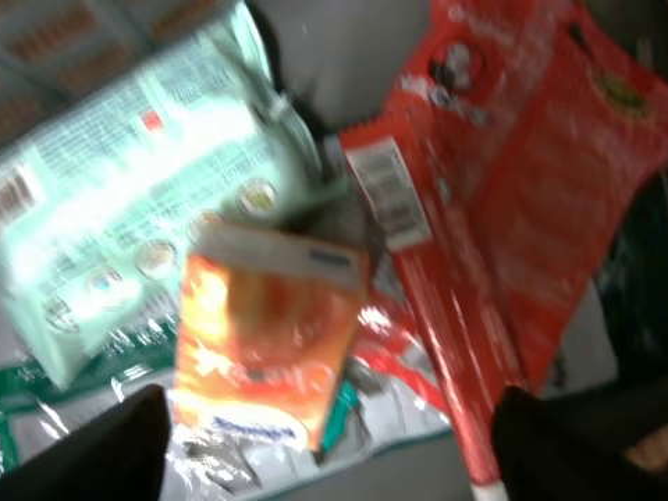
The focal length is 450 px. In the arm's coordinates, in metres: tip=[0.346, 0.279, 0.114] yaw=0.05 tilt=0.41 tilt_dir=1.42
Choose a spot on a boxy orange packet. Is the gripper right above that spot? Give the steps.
Boxy orange packet: at (276, 284)
Going straight down, the gripper lands at: (314, 361)
Gap right in the image ≈ -0.011 m
Gap up in the image ≈ 0.023 m
Image right, in the arm's axes = (cos(yaw), sin(yaw)) = (cos(0.05), sin(0.05)) = (0.999, 0.050)
Image up, in the arm's axes = (-sin(yaw), cos(yaw)) = (-0.050, 0.999)
Move = gap right × image right + gap up × image up = -0.011 × (0.999, 0.050) + 0.023 × (-0.050, 0.999) = (-0.012, 0.022) m
Goal = tip + move = (0.346, 0.279) + (-0.012, 0.022) = (0.334, 0.301) m
Length of the move = √((-0.012)² + 0.022²) = 0.025 m
Lined up (within 0.02 m)? 0.025 ≥ 0.02, so no
